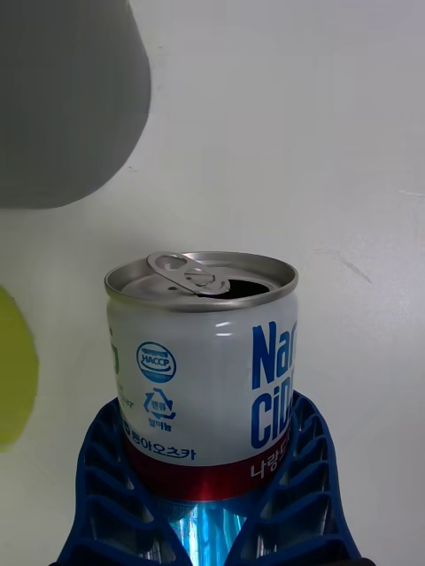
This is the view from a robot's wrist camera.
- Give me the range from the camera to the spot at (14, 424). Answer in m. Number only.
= 0.236
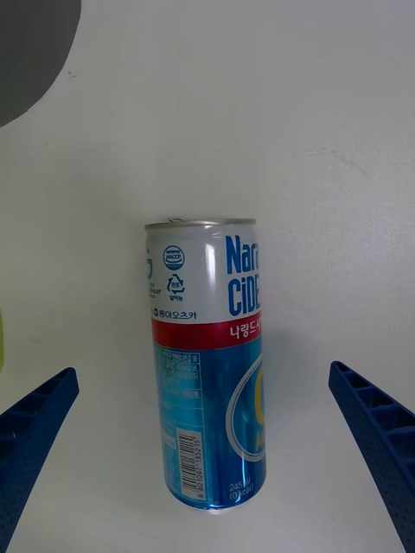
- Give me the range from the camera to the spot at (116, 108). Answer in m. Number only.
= 0.184
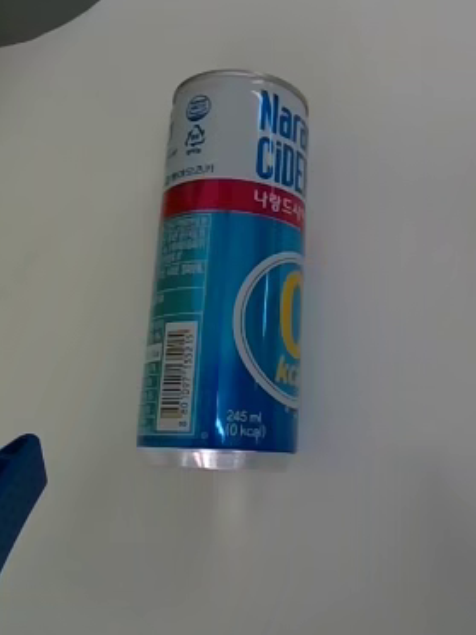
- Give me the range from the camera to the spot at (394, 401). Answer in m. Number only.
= 0.236
